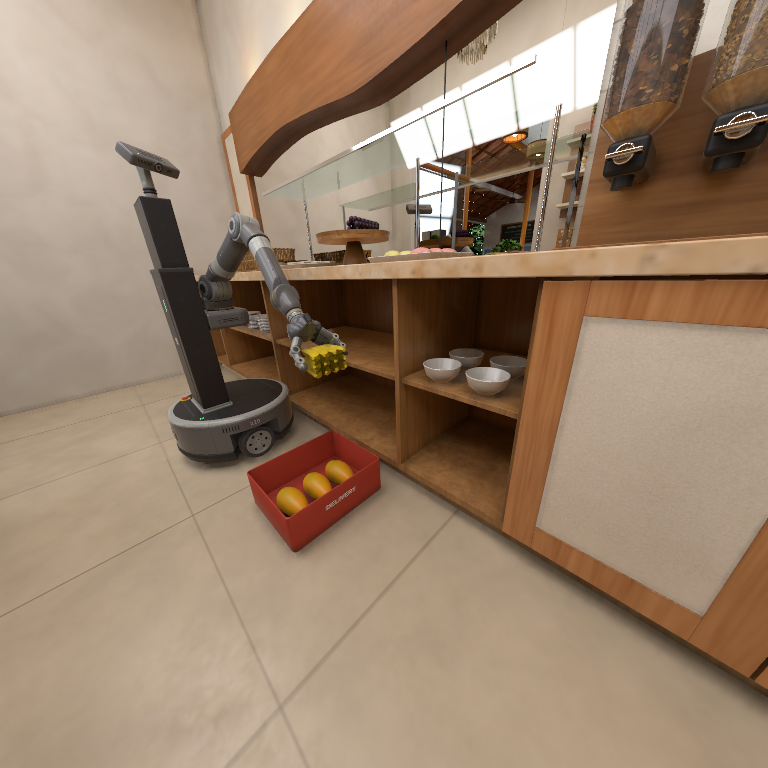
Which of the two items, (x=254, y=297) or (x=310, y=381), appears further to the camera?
(x=254, y=297)

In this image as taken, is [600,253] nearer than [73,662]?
Yes

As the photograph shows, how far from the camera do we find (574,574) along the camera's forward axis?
0.82 meters

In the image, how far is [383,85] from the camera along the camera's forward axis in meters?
1.30

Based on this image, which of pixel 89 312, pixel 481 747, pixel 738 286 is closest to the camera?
pixel 738 286

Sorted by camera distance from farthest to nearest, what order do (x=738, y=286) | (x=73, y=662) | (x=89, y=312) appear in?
(x=89, y=312) > (x=73, y=662) > (x=738, y=286)

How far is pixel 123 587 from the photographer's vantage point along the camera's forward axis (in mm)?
860

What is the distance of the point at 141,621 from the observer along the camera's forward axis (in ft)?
2.53

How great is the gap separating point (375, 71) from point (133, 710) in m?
2.26

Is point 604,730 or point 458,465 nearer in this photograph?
point 604,730

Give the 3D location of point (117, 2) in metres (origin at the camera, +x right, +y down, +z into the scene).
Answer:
(-1.874, -2.682, 1.947)

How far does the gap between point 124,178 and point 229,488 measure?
8.662ft

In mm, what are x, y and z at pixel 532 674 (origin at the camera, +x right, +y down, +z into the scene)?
(343, 671, 640)

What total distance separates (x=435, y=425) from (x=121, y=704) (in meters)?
1.20

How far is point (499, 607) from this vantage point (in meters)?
0.77

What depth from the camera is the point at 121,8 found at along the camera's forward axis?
1965 millimetres

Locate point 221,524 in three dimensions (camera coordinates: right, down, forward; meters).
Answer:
(-0.624, 0.540, 1.063)

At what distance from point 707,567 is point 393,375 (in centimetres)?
88.9

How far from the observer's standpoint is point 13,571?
0.92 meters

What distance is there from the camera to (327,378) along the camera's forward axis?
2089 millimetres

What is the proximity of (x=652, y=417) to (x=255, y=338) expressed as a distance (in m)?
2.82

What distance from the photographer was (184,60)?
2.24 metres

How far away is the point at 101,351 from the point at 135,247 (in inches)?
35.89
